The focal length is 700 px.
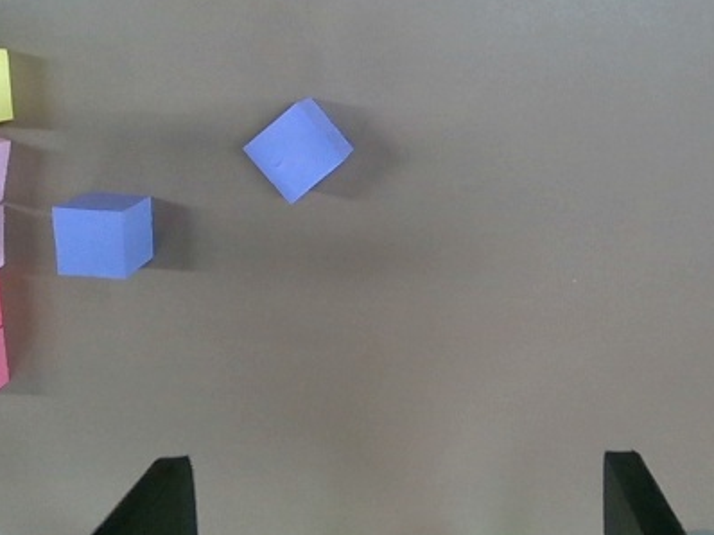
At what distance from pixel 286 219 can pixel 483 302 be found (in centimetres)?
20.0

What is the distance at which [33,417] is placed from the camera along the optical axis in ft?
2.497

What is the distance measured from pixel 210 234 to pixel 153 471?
0.514 m

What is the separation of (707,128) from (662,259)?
125 millimetres

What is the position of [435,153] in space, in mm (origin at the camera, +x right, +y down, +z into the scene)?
(70, -102, 613)

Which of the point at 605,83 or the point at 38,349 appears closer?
the point at 605,83

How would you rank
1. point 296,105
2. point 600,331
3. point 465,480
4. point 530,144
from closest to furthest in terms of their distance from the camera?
point 296,105
point 530,144
point 600,331
point 465,480

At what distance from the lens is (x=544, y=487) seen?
70.6 cm

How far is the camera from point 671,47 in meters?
0.554

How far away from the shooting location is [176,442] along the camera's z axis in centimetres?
74.8

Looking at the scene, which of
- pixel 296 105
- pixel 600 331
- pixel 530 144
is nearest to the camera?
pixel 296 105

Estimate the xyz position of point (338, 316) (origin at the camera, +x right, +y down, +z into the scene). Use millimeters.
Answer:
(-16, 46, 677)

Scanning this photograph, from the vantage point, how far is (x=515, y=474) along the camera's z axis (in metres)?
0.706

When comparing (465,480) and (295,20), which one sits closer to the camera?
(295,20)

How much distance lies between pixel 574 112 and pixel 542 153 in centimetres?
4.6

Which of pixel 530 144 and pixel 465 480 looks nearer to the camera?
pixel 530 144

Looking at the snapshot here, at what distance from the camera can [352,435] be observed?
28.22 inches

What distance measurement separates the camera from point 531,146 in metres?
0.599

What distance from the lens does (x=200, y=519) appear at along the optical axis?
0.775 meters

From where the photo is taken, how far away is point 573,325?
647mm

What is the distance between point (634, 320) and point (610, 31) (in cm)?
26.8

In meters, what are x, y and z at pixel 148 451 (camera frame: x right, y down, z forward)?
(-0.210, 0.186, 0.756)

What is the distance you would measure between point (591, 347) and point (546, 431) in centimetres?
10.0
